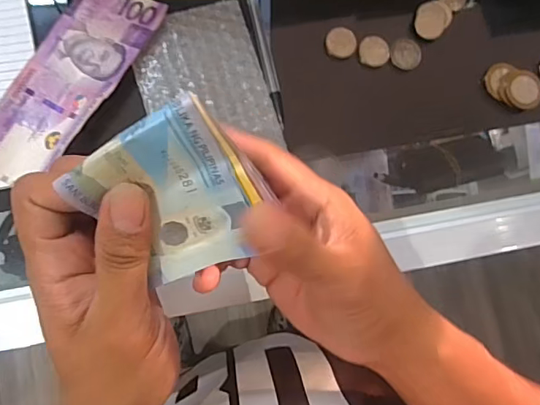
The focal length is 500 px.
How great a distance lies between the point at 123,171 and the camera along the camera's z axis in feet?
0.689

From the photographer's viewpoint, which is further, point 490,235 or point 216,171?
point 490,235

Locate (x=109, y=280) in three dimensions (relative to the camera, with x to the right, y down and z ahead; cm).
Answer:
(-7.0, 3.4, 21.8)

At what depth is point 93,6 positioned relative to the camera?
356mm

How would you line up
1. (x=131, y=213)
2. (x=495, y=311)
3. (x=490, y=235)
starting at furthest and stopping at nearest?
(x=495, y=311) → (x=490, y=235) → (x=131, y=213)

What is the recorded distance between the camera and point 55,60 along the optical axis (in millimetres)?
345

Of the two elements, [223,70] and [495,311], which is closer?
[223,70]

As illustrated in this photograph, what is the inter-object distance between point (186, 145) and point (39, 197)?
6.9 cm

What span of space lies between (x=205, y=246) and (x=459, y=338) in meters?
0.160

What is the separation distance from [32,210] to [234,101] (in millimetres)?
179

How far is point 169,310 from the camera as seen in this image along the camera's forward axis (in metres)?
0.349

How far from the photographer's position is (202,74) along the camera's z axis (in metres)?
0.357

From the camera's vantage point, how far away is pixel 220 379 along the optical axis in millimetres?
380

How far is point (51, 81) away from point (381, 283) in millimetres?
257

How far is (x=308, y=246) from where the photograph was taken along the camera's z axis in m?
0.221

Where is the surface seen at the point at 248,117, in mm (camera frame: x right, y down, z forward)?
(-15, -61, 358)

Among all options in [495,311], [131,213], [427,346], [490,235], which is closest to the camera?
[131,213]

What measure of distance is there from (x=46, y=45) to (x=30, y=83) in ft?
0.098

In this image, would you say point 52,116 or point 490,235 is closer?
point 52,116

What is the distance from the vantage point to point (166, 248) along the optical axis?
23.8 cm

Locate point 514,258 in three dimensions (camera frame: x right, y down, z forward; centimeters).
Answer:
(70.8, 16.2, 147.3)

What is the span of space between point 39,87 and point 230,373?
0.248 meters

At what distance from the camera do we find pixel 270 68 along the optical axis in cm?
36.5
